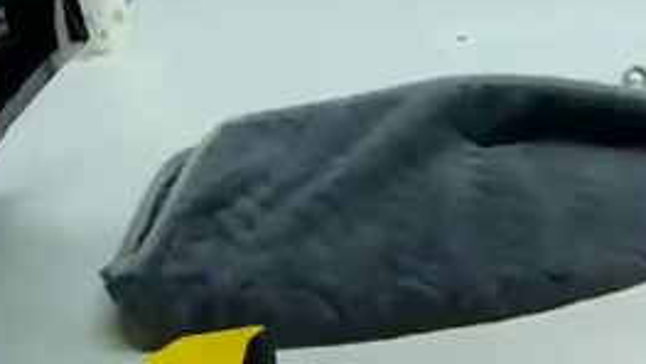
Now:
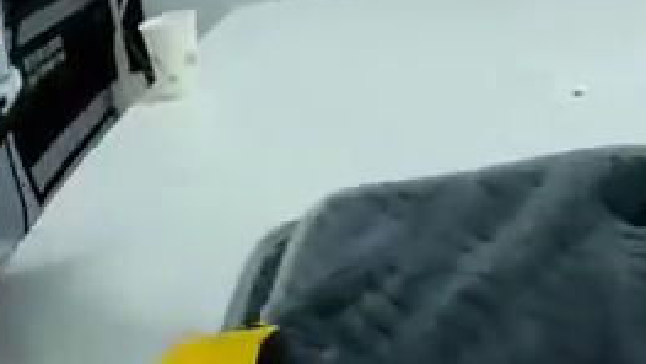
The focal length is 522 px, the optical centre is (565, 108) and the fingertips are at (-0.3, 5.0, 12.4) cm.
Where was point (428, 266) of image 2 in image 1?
[295, 177]
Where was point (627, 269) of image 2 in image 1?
[466, 181]
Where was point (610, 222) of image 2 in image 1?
[458, 142]
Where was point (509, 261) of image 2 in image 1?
[357, 169]
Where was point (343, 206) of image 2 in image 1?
[233, 130]
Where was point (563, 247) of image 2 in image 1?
[411, 161]
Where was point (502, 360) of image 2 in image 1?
[340, 250]
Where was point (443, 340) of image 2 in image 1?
[293, 232]
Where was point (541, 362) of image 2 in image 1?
[373, 253]
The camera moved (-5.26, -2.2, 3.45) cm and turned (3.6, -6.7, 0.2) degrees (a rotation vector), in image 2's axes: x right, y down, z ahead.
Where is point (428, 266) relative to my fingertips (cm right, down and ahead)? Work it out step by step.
In image 1: (295, 177)
Lens distortion: too large to triangulate
Estimated depth ≈ 24.5 cm
Right of the camera ≈ -6.8 cm
Down from the camera ≈ 7.9 cm
From the fingertips = (right, down, depth) - fingertips = (-6.8, 7.9, 24.5) - (-0.3, 5.0, 12.4) = (-6.5, 2.9, 12.1) cm
If I closed now, would that point be between the fingertips? no
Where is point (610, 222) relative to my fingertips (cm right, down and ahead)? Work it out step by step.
In image 1: (458, 142)
Lens distortion: small
With the camera's turn undone = (458, 142) rotated by (-3.6, 6.7, -0.2) degrees = (520, 175)
Parallax in x = 520 - 610 = -90 px
Pixels from centre = 520 - 565 = -45 px
Depth = (focal length * move right - pixels from centre * move ahead) / parallax = (522 * (-5.26) - (-45) * 3.45) / (-90) = (-2745.72 - (-155.25)) / (-90) = -2590.47 / (-90) = 28.8 cm
Right of the camera = (x - centre x) * depth / focal length = (610 - 565) * 28.8 / 522 = 2.5 cm
Down from the camera = (y - centre y) * depth / focal length = (222 - 108) * 28.8 / 522 = 6.3 cm
From the fingertips = (right, down, depth) - fingertips = (2.5, 6.3, 28.8) - (-0.3, 5.0, 12.4) = (2.8, 1.3, 16.4) cm
If I closed now, would that point be between the fingertips? no
